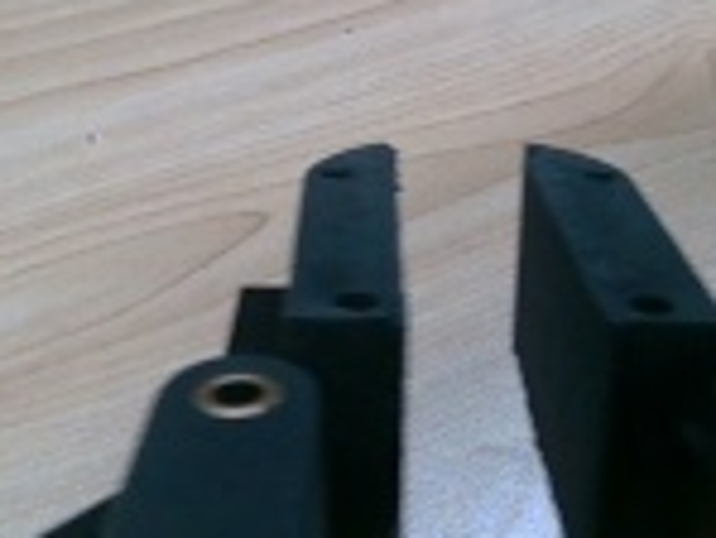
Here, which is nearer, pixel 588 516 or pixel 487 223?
pixel 588 516

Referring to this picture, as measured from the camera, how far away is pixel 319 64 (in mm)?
219

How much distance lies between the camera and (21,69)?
0.219 meters

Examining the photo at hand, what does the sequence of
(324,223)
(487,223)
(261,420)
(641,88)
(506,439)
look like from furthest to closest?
(641,88)
(487,223)
(506,439)
(324,223)
(261,420)

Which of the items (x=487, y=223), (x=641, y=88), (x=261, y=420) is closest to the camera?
(x=261, y=420)

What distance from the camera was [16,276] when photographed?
0.183 meters

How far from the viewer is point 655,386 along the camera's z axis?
79 millimetres

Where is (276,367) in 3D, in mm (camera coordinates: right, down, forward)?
(-6, 7, 74)

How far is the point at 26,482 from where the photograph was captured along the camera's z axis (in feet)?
0.517

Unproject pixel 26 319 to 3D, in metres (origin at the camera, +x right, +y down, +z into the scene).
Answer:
(-0.056, 0.008, 0.177)

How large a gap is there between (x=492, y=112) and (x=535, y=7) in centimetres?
3.8

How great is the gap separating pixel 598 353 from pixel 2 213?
140 millimetres

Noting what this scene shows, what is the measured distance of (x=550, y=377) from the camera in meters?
0.096

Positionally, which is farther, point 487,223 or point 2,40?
point 2,40

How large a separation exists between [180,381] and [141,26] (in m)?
0.171

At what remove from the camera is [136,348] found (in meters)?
0.173

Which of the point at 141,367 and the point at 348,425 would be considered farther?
the point at 141,367

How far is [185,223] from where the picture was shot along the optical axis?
7.51 inches

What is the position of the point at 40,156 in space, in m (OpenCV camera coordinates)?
(-0.062, -0.022, 0.202)

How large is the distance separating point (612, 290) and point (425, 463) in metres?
0.083

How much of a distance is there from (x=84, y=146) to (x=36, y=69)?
1.10 inches

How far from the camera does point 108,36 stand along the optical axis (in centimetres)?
22.6
